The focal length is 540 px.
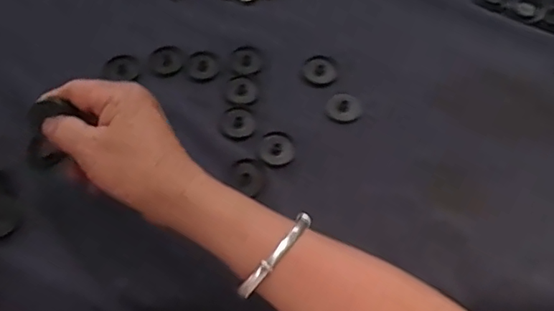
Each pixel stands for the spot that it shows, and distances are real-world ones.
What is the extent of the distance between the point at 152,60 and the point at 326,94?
0.17 m

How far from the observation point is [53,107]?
358mm

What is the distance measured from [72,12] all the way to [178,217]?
36.1cm

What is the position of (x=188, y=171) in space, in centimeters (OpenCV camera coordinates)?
(-5.5, 1.0, 33.2)

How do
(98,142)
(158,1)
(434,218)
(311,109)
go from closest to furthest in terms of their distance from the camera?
(98,142)
(434,218)
(311,109)
(158,1)

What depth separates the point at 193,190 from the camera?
0.33 metres

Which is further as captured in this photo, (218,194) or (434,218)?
(434,218)

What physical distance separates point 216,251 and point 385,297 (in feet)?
0.37

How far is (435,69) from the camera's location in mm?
503

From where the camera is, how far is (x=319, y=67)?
0.51 meters

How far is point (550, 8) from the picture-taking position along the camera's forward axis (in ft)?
1.74

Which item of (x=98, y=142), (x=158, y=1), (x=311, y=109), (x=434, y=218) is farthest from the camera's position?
(x=158, y=1)

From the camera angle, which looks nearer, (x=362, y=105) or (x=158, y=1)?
(x=362, y=105)

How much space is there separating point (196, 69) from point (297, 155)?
0.444 feet

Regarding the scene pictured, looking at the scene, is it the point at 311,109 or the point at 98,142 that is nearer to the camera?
the point at 98,142

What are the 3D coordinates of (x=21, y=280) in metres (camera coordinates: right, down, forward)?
(-0.207, 0.102, 0.439)

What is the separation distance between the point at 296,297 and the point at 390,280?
5.2cm

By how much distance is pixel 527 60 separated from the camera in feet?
1.66

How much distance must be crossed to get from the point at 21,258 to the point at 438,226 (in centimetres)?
33.3

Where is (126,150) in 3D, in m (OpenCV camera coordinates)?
(-0.090, -0.003, 0.324)

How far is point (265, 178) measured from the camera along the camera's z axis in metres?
0.44

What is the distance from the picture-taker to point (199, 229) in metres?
0.34

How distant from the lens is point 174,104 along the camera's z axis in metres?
0.49
